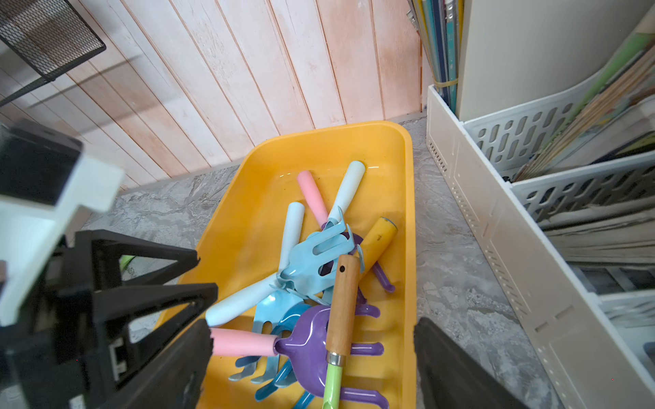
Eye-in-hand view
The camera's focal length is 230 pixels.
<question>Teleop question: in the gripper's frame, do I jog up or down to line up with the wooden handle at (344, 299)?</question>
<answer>Down.</answer>
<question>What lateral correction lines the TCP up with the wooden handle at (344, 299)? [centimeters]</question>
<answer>3 centimeters right.</answer>
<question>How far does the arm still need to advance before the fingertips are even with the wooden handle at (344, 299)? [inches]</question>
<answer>4 inches.</answer>
